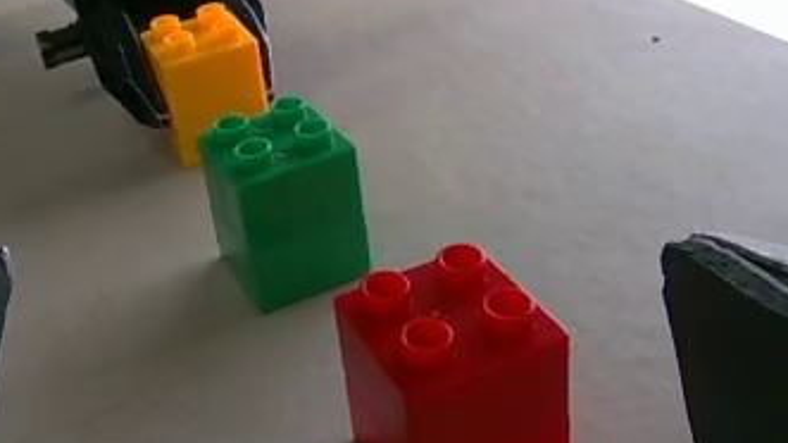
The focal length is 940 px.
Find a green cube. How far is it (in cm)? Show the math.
Pixel: (282, 167)
Edges: (261, 118), (319, 292)
Size in the image = √((319 − 261)² + (292 − 118)²) = 183 px
True size ≈ 4.6 cm
Distance from the camera = focal length × true size ÷ size in the image = 940 × 4.6 ÷ 183 = 23.6 cm
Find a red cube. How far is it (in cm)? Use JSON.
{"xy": [455, 363], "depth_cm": 15.4}
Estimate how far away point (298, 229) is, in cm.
22.5
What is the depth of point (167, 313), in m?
0.24
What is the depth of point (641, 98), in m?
0.28
